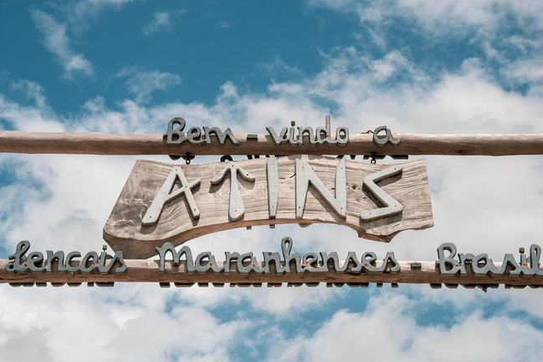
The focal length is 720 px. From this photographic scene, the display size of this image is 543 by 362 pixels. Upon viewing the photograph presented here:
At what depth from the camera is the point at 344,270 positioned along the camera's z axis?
5850 mm

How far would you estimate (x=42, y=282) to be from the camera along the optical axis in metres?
6.00

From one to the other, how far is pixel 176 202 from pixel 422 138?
7.57 feet

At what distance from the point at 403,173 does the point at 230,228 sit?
1.63 metres

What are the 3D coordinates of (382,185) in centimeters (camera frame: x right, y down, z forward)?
(99, 4, 642)

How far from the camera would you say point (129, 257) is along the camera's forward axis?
621 centimetres

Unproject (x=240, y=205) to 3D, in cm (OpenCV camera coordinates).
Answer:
(-27, 21, 624)

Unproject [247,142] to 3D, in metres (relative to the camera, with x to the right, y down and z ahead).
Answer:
(-0.21, -0.35, 6.51)

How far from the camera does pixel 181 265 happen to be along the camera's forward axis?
19.4 ft

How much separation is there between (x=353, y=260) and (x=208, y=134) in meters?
1.76

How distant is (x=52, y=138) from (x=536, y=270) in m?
4.38

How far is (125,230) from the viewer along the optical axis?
6.20 meters

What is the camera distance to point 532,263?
19.5 ft

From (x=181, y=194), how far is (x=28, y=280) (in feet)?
4.82

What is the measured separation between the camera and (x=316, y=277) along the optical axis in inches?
232

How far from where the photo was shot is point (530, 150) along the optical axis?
21.7 feet

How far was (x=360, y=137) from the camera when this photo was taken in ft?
21.4

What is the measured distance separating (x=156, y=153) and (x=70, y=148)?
0.79m
